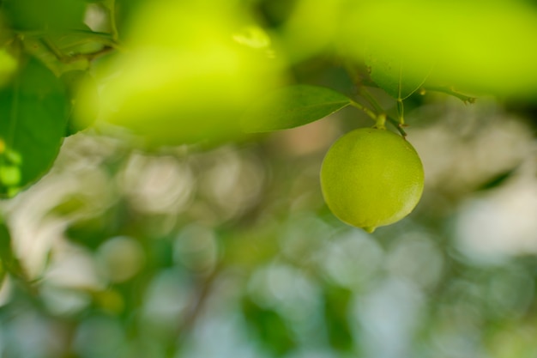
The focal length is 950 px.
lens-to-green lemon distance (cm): 46.3
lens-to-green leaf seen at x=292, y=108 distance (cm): 46.5
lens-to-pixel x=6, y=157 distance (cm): 46.2
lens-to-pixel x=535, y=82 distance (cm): 32.9
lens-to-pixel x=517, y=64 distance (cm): 31.6
